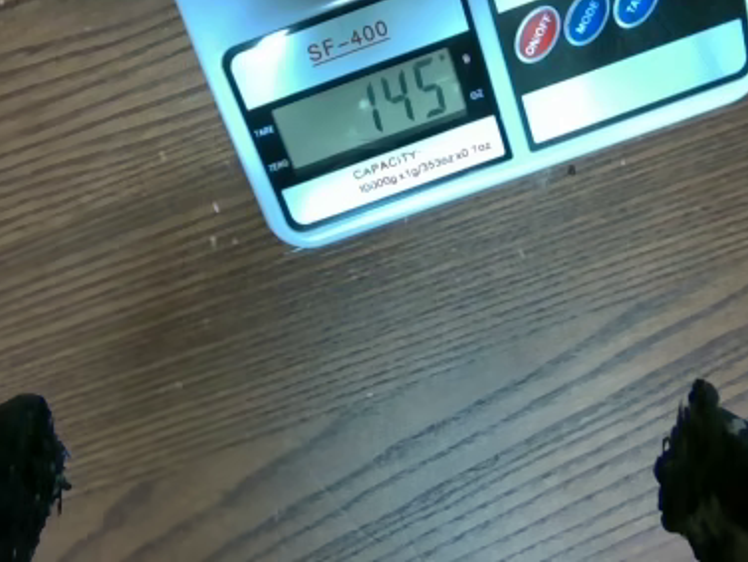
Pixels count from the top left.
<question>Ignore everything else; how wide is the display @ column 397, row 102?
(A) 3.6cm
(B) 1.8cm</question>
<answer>(B)</answer>
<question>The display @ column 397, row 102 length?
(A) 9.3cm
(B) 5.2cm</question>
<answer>(B)</answer>
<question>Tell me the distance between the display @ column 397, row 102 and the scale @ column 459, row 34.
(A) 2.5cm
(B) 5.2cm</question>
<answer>(A)</answer>
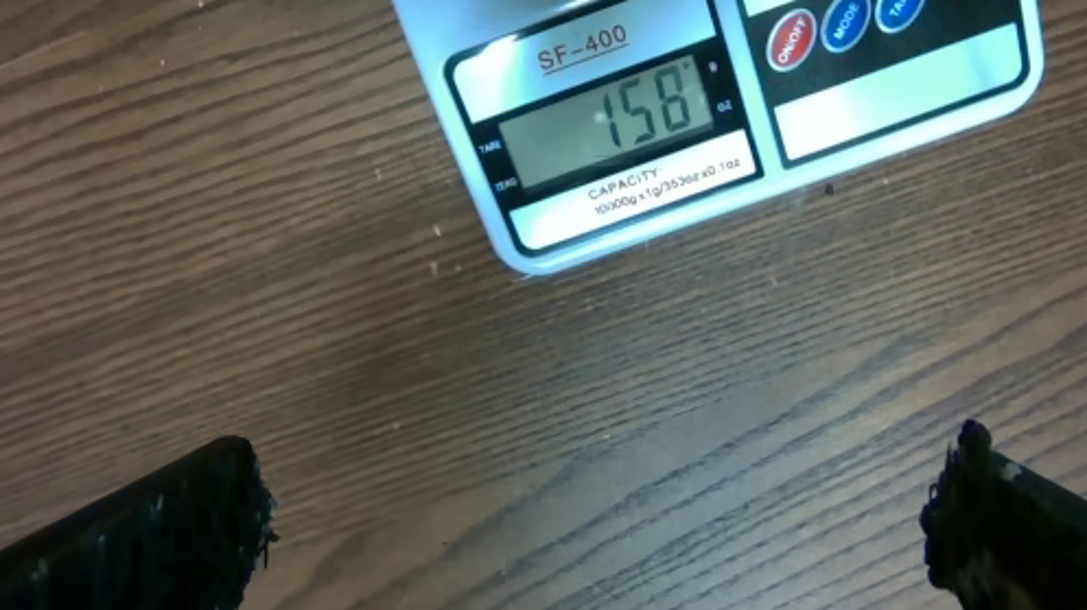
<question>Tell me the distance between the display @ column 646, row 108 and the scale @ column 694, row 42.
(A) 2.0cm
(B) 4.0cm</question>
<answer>(A)</answer>
